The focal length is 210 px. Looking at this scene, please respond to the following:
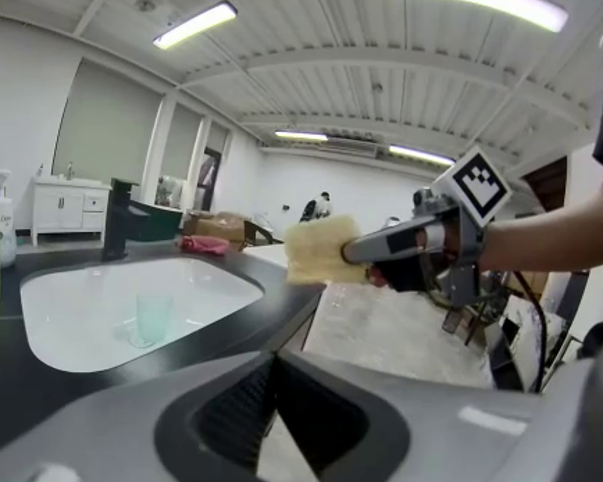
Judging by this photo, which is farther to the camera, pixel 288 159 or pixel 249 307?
pixel 288 159

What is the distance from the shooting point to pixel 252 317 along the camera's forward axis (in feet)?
1.142

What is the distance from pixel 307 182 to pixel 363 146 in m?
1.514

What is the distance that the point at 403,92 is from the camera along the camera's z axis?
2.442 meters

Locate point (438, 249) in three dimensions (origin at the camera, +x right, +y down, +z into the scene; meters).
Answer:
(0.141, 0.007, 0.203)

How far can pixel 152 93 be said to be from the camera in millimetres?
2635

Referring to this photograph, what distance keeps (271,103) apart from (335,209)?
264.3cm

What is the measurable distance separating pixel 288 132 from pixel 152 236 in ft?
11.065

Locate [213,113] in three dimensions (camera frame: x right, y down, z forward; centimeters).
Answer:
(-182.4, -281.6, 391.3)

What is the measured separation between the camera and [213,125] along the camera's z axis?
4.176 metres

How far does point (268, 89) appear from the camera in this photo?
3.125 metres

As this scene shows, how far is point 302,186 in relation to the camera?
5.092m

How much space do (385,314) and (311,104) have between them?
360.5 cm

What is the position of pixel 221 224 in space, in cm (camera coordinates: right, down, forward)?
(-131.5, -28.7, 330.4)

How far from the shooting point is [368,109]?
10.358ft

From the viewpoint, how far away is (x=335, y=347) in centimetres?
163.0

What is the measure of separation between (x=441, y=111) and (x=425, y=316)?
3.032 m

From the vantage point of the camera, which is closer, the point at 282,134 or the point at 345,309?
the point at 345,309

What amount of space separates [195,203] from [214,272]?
4716mm

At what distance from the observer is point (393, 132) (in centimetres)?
333.7

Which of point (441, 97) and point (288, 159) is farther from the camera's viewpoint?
point (288, 159)

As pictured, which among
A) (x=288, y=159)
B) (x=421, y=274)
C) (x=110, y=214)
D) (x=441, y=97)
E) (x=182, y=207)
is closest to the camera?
(x=421, y=274)

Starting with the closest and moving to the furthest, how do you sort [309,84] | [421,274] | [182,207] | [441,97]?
[421,274] < [441,97] < [309,84] < [182,207]
